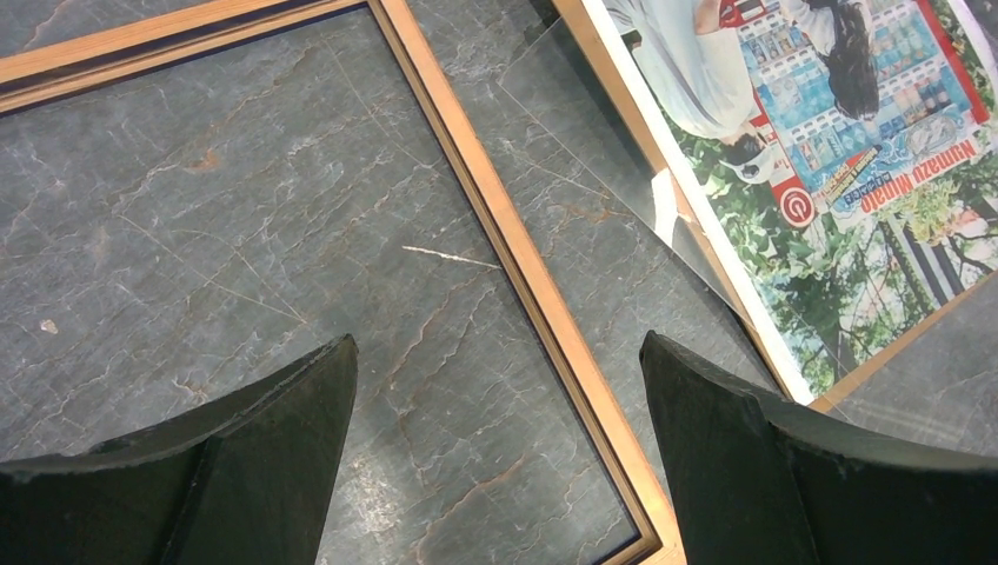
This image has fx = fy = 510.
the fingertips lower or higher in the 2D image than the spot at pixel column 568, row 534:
higher
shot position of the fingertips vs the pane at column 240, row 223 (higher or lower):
lower
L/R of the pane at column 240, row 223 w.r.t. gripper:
left
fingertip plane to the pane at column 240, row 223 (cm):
14.7
